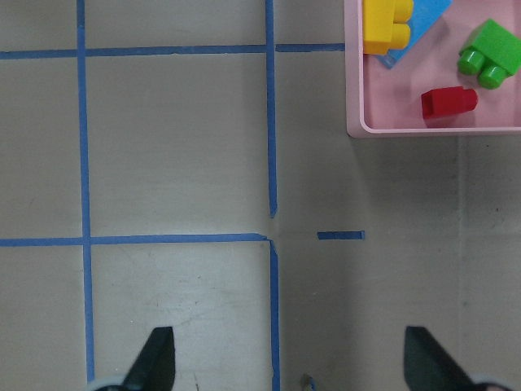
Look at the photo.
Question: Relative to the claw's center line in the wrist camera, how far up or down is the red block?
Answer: A correction of 134 mm up.

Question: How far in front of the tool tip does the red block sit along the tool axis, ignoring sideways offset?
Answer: 303 mm forward.

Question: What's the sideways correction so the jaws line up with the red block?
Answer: Roughly 205 mm right for the red block.

